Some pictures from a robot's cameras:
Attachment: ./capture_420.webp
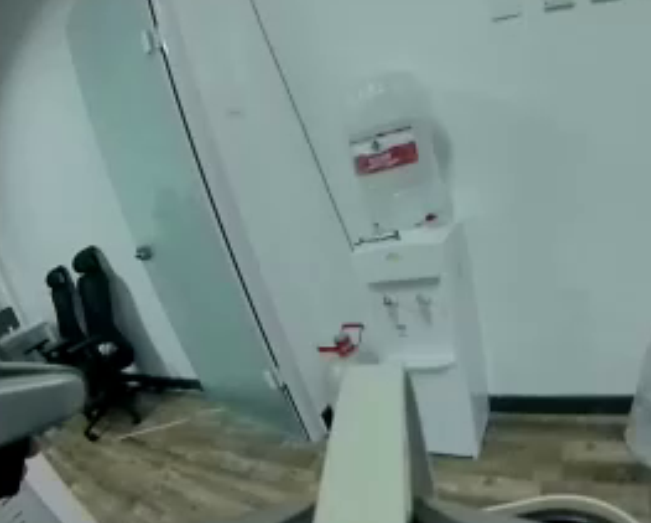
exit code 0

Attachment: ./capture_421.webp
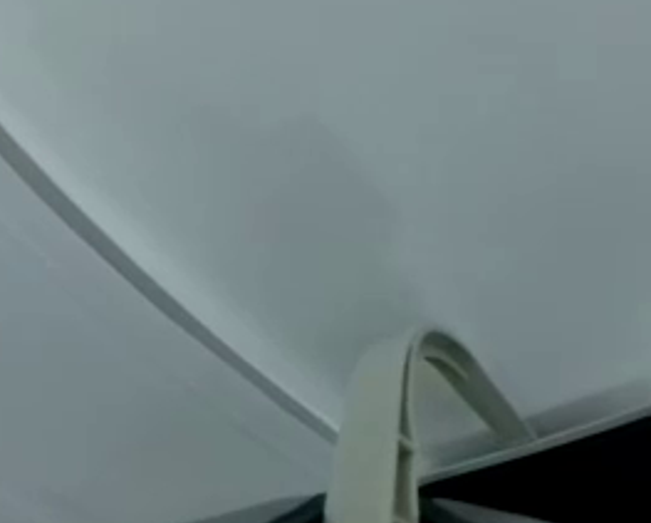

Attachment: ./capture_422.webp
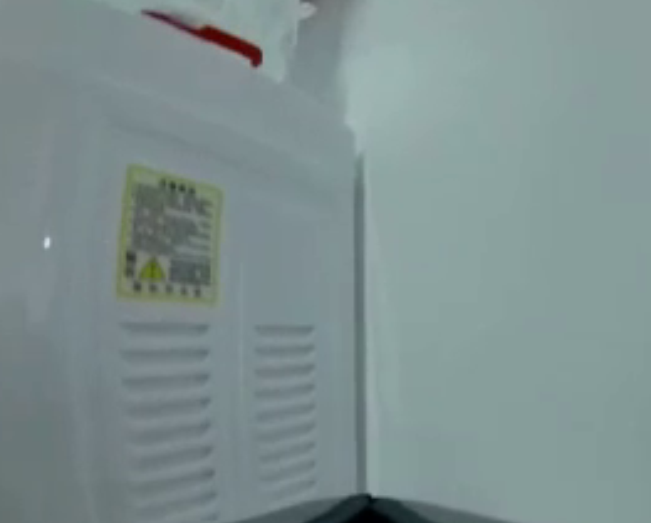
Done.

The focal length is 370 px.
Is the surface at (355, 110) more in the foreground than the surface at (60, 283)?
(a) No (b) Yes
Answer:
(a) No
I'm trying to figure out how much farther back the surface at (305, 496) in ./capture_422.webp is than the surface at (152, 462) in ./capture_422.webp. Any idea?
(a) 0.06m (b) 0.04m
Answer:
(a) 0.06m
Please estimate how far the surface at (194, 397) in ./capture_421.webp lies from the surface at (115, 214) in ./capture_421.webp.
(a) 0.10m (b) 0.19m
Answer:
(a) 0.10m
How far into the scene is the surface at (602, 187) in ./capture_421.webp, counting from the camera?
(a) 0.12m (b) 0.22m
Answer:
(a) 0.12m
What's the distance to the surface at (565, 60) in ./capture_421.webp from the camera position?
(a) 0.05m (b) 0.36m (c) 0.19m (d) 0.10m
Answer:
(d) 0.10m
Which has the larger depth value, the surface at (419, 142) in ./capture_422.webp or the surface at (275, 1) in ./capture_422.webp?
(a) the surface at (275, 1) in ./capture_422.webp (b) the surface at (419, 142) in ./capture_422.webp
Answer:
(a) the surface at (275, 1) in ./capture_422.webp
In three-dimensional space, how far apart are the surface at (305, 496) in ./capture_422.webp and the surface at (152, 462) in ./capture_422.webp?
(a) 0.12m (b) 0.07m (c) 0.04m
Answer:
(a) 0.12m
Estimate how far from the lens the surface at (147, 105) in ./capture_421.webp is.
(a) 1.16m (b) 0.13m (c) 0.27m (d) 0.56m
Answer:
(b) 0.13m
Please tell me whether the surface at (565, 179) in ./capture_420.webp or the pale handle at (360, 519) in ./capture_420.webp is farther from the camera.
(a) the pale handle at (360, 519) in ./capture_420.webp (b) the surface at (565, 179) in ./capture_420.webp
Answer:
(b) the surface at (565, 179) in ./capture_420.webp
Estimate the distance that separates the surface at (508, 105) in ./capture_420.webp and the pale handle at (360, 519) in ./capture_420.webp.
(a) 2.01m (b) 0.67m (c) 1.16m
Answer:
(c) 1.16m
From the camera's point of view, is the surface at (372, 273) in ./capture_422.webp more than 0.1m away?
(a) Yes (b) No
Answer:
(a) Yes
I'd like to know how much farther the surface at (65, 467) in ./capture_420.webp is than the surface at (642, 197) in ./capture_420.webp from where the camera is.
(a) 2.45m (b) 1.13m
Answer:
(b) 1.13m
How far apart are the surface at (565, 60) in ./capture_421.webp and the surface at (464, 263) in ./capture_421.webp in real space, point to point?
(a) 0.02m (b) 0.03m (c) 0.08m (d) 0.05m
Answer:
(c) 0.08m
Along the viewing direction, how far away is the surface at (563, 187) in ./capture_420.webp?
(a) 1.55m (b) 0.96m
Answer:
(b) 0.96m
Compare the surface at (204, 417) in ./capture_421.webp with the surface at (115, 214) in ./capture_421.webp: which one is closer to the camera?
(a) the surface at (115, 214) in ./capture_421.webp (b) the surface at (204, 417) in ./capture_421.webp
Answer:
(a) the surface at (115, 214) in ./capture_421.webp
